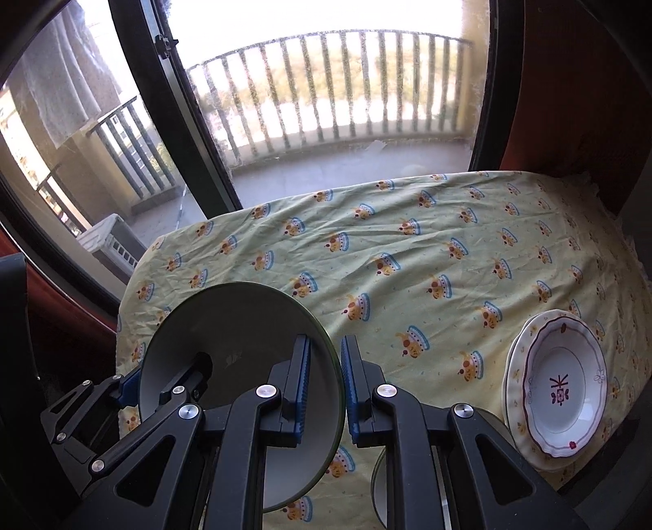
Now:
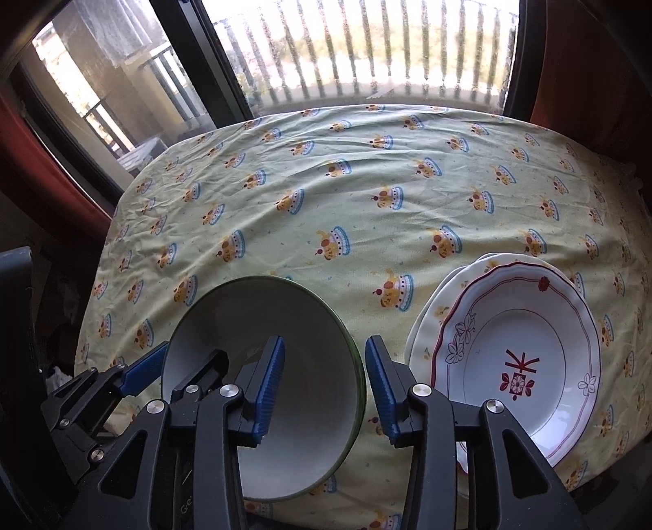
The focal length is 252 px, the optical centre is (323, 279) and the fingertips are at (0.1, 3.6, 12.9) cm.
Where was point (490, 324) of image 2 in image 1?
[537, 366]
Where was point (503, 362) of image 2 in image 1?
[549, 386]
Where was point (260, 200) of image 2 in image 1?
[323, 310]
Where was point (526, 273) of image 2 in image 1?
[554, 326]
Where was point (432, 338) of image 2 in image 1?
[516, 393]
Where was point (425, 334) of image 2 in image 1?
[510, 392]
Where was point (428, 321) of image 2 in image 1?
[510, 383]
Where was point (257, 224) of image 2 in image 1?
[335, 338]
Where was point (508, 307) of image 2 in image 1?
[545, 350]
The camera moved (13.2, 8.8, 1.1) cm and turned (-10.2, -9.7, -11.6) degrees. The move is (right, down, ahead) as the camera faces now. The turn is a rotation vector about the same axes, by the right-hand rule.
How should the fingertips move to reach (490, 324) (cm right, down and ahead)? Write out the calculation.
In image 1: (537, 366)
Lens distortion: too large to triangulate
Depth ≈ 16.9 cm
Right of the camera ≈ 13.4 cm
Down from the camera ≈ 3.6 cm
Offset = (right, down, depth) - fingertips = (13.4, 3.6, 16.9) - (0.1, 3.6, 12.9) = (13.3, 0.0, 4.0) cm
Would the fingertips close on that exact spot? no
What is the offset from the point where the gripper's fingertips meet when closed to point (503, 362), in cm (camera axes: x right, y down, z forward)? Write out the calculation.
In image 1: (549, 386)
Lens distortion: too large to triangulate
Depth ≈ 15.6 cm
Right of the camera ≈ 14.4 cm
Down from the camera ≈ 6.7 cm
Offset = (right, down, depth) - fingertips = (14.4, 6.7, 15.6) - (0.1, 3.6, 12.9) = (14.3, 3.1, 2.7) cm
Would the fingertips close on that exact spot? no
